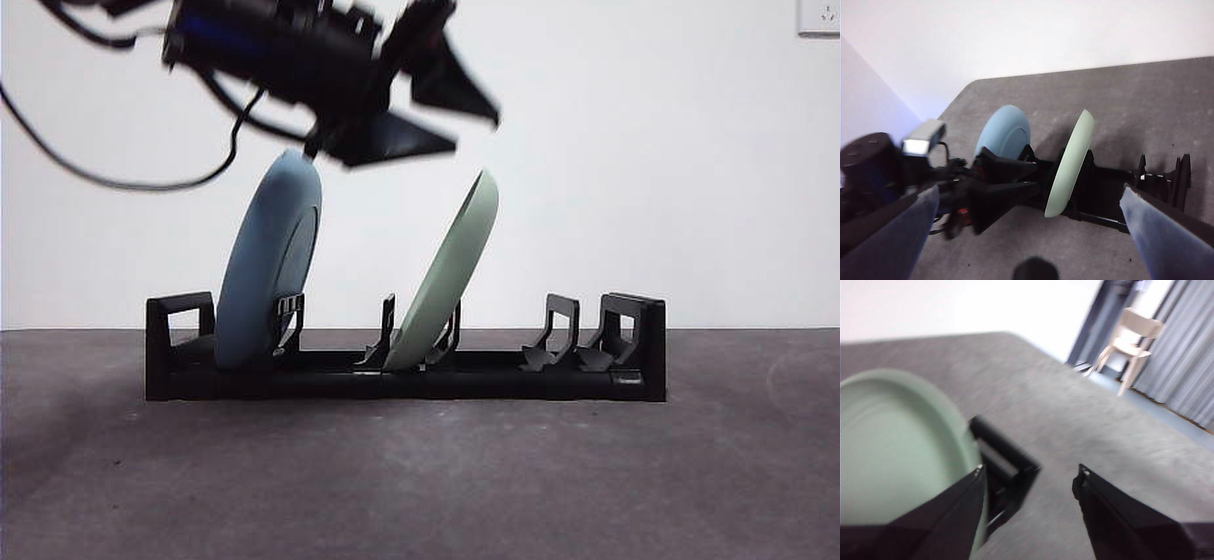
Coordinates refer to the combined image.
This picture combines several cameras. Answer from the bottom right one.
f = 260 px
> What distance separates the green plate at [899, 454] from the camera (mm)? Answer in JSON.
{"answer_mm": 243}
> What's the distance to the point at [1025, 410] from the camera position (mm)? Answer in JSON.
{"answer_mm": 563}
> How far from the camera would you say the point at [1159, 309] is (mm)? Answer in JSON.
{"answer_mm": 2676}
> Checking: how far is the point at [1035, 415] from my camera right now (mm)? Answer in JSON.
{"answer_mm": 562}
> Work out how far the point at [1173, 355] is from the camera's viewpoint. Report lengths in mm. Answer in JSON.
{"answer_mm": 2750}
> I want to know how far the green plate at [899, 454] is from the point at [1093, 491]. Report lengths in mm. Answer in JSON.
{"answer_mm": 200}
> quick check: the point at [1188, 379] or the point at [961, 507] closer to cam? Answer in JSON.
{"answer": "point at [961, 507]"}
